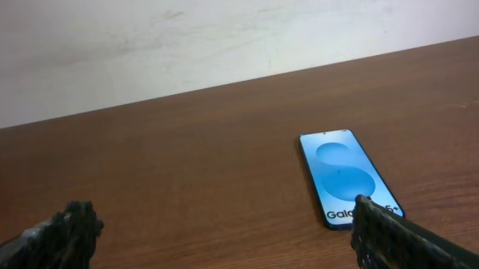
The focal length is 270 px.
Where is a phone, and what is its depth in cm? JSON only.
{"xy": [345, 176], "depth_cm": 31.5}
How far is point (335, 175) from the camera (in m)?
0.321
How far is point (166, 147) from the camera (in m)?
0.449
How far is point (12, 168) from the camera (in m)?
0.478
